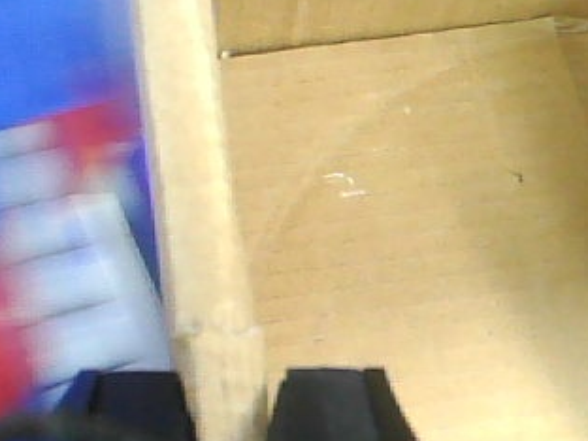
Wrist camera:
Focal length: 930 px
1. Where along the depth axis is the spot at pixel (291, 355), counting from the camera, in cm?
31.2 centimeters
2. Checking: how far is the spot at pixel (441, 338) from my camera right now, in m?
0.306 meters
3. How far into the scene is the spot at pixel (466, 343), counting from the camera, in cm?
30.7 centimeters
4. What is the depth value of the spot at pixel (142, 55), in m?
0.105 meters
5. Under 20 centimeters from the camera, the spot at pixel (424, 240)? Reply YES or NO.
NO
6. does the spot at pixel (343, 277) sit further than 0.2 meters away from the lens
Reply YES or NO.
YES
